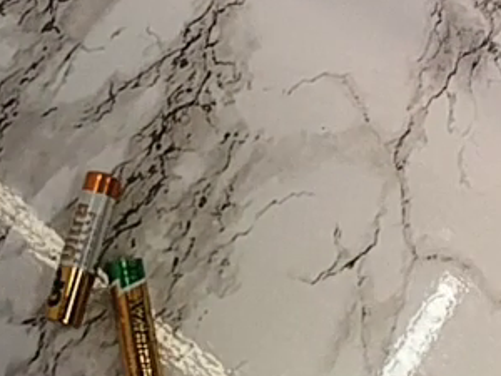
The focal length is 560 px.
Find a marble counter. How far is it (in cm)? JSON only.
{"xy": [443, 134], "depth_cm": 18.0}
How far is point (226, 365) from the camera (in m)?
0.158
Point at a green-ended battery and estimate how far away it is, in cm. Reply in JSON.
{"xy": [137, 335], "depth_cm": 15.0}
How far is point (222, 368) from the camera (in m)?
0.157
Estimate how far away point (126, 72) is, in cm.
17.1
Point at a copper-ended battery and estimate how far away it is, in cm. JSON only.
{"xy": [87, 238], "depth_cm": 15.0}
